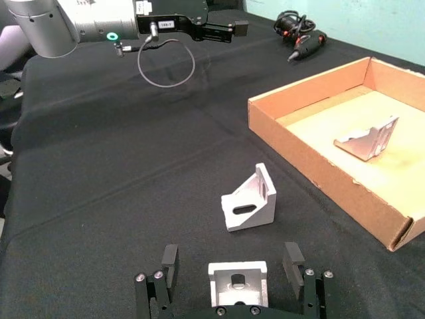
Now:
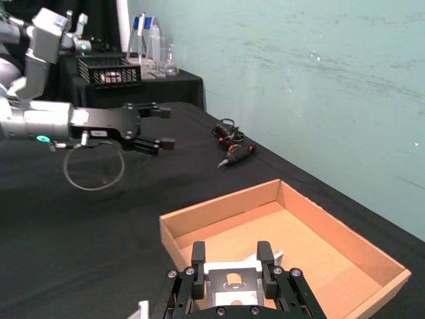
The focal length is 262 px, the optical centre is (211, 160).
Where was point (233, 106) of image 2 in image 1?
[280, 12]
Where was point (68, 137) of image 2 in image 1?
[136, 32]
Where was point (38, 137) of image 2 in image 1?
[108, 35]
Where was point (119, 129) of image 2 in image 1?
[188, 16]
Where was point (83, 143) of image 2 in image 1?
[153, 34]
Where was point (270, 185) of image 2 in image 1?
[358, 64]
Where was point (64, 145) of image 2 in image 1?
[130, 47]
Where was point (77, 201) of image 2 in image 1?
[152, 104]
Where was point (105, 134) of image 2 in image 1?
[173, 25]
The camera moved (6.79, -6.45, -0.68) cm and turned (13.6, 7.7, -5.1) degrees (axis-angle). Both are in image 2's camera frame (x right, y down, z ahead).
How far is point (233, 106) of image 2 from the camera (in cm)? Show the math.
In image 1: (280, 12)
Lens distortion: small
With the camera's turn undone = (280, 12) rotated by (-13.6, -7.7, 5.1) degrees = (248, 92)
Shift in x = 248 - 233 = 15 px
Pixels from centre = 248 - 211 = 37 px
Depth = (focal length * move right - pixels from centre * move ahead) / shift = (262 * 6.79 - 37 * (-0.68)) / 15 = (1778.98 - (-25.16)) / 15 = 1804.14 / 15 = 120.3 cm
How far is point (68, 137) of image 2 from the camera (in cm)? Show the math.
In image 1: (136, 32)
Lens distortion: small
With the camera's turn undone = (136, 32) rotated by (-13.6, -7.7, 5.1) degrees = (113, 91)
Shift in y = 91 - 137 = -46 px
Pixels from centre = 91 - 160 = -69 px
Depth = (focal length * move down - pixels from centre * move ahead) / shift = (262 * (-6.45) - (-69) * (-0.68)) / (-46) = (-1689.9 - 46.92) / (-46) = -1736.82 / (-46) = 37.8 cm
